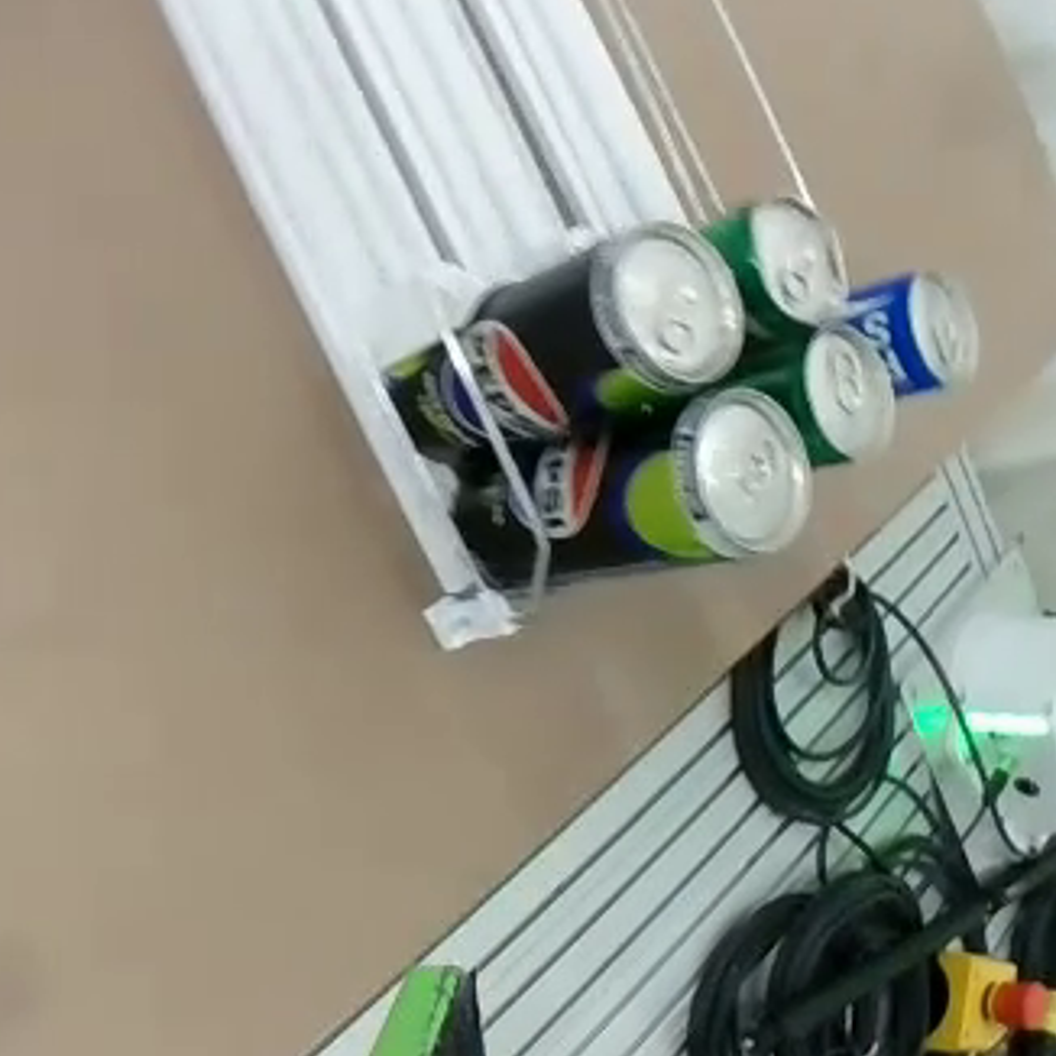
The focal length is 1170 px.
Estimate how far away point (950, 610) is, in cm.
96.3
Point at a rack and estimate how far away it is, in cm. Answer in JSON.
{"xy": [438, 131], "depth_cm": 47.0}
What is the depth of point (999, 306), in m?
0.785
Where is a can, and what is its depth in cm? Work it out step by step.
Pixel: (915, 315)
Edge pixels: (898, 279), (933, 387)
Size in the image = √((933 - 898)² + (387 - 279)²) = 114 px
Physical size ≈ 4.7 cm
Distance from the camera = focal length × physical size / size in the image = 1170 × 4.7 / 114 = 48.2 cm
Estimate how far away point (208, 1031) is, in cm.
38.4
